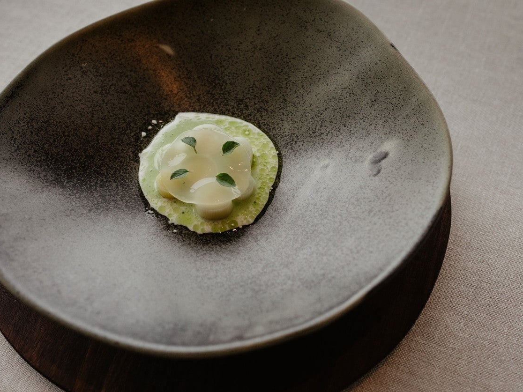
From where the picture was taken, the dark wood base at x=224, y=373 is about 38.0 cm away.
